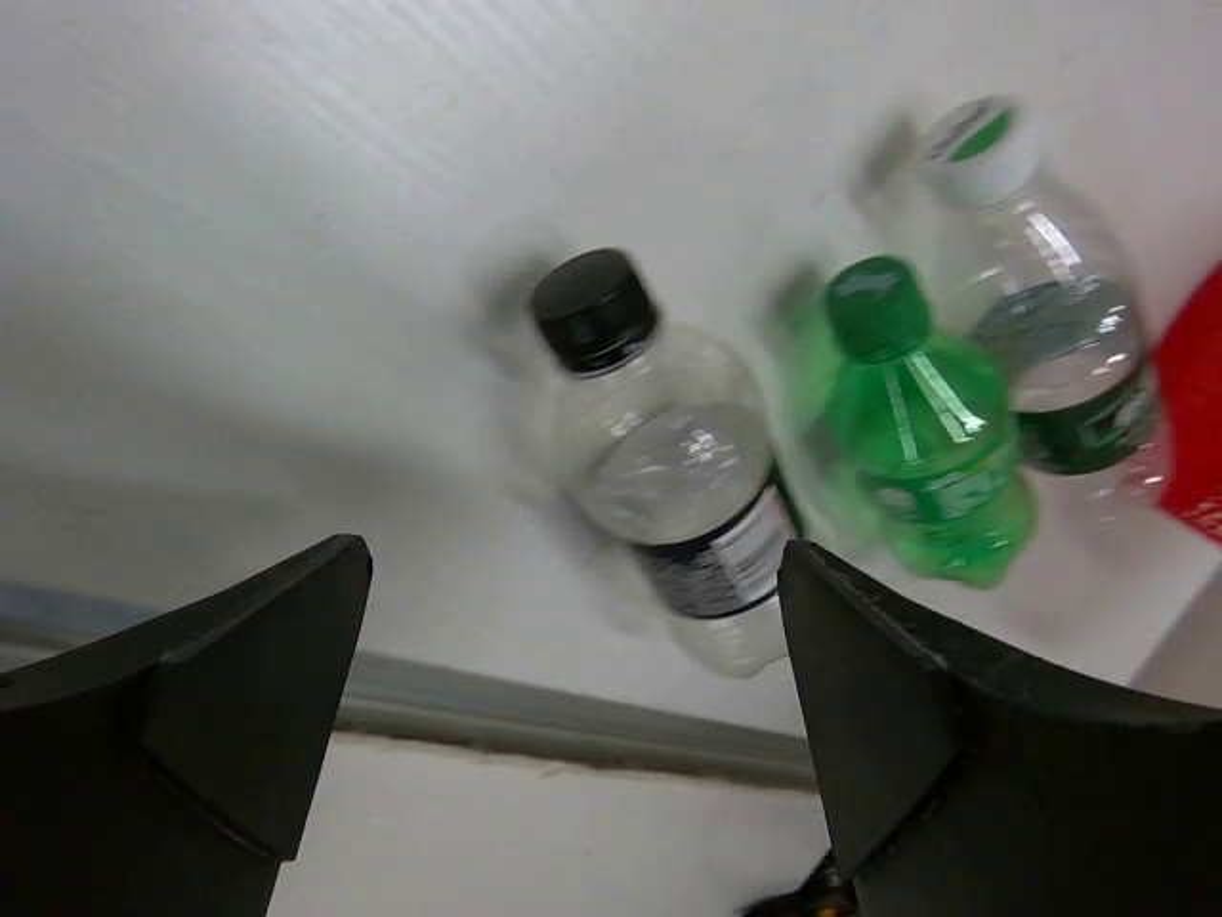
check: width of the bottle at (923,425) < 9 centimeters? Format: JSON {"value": true}
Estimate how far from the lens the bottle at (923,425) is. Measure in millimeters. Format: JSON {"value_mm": 252}
